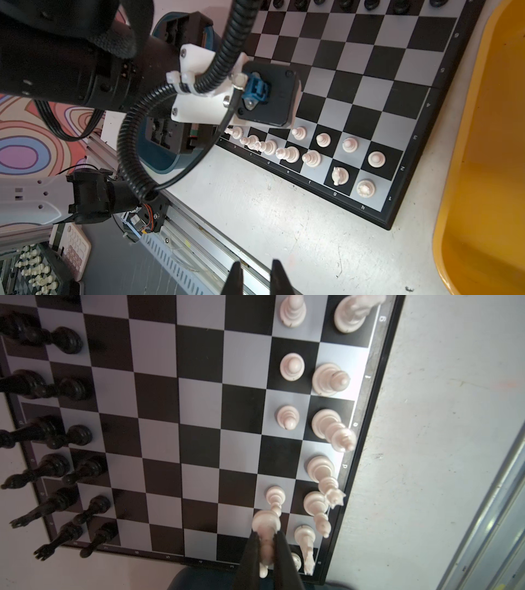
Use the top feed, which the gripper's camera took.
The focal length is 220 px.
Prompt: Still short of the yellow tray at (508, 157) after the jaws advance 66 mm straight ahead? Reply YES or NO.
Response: YES

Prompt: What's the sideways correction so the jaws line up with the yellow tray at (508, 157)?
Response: Right 230 mm

